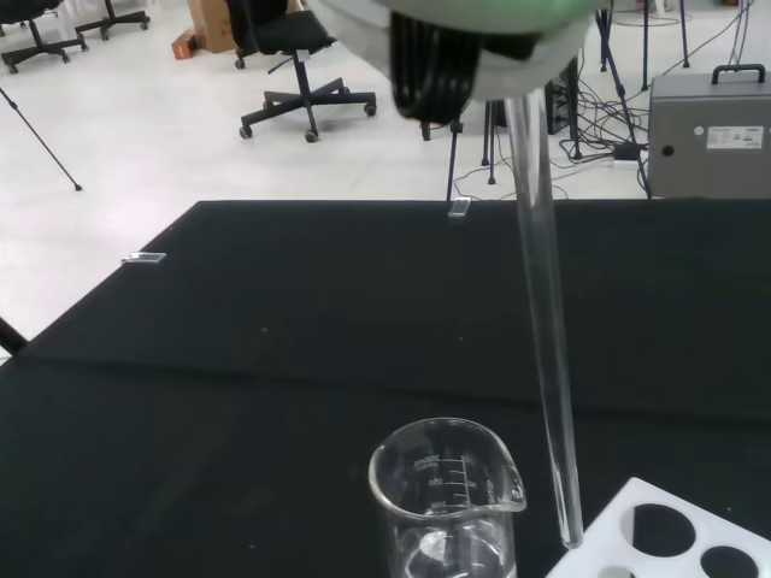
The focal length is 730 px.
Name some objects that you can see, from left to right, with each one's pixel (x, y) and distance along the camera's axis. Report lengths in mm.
1. black tripod: [11, 340], 698 mm
2. black tripod: [141, 18], 5657 mm
3. cardboard box: [186, 45], 4898 mm
4. black office chair: [241, 54], 4619 mm
5. black office chair: [260, 25], 3167 mm
6. glass beaker: [448, 491], 397 mm
7. black tripod: [492, 114], 2693 mm
8. black tripod: [571, 84], 2749 mm
9. gray metal case: [707, 139], 2016 mm

